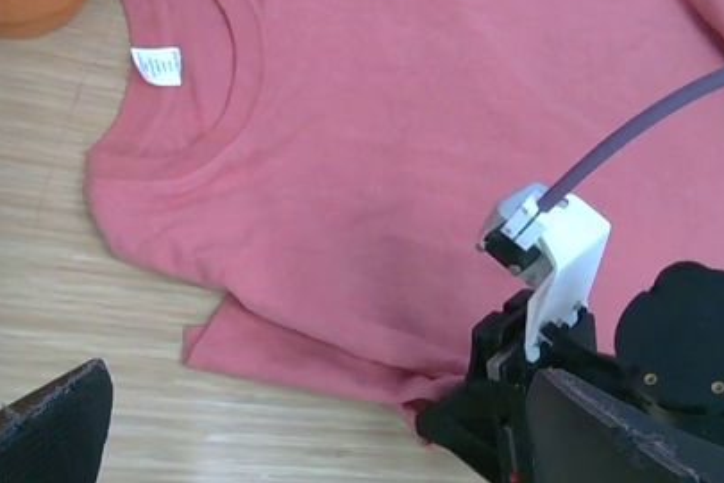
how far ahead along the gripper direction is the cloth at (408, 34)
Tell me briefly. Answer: Approximately 0.407 m.
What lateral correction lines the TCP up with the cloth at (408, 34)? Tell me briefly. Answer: For the cloth at (408, 34): 0.058 m right.
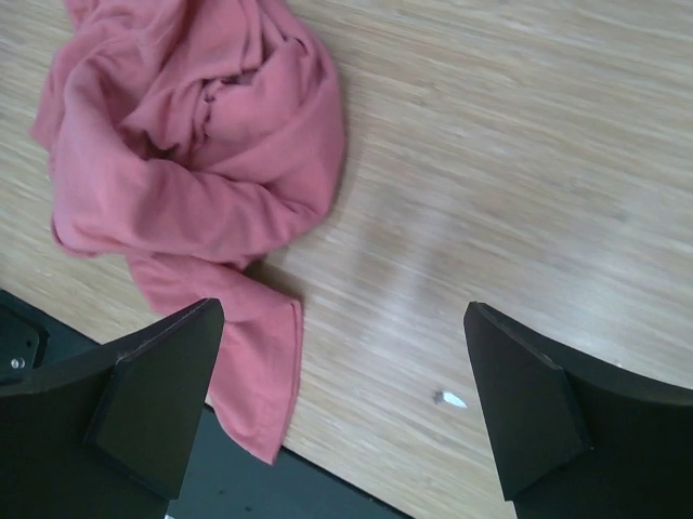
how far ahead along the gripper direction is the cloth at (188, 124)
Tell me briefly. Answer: Approximately 0.157 m.
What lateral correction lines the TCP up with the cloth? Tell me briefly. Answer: For the cloth: 0.100 m left.
